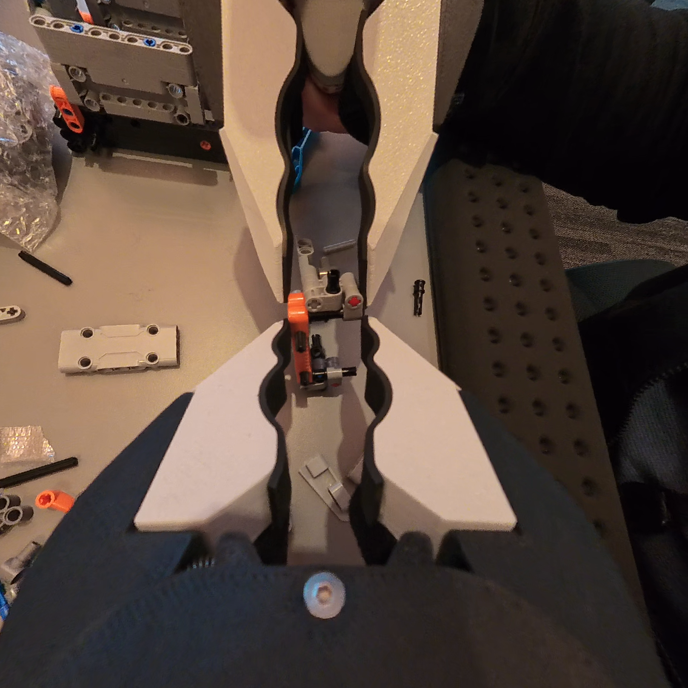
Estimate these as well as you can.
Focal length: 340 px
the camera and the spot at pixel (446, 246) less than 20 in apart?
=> yes
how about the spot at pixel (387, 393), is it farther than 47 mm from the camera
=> yes
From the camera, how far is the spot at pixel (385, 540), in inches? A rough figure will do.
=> 7 in
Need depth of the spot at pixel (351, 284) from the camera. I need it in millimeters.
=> 141 mm
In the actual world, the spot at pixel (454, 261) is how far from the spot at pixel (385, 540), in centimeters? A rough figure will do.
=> 18 cm
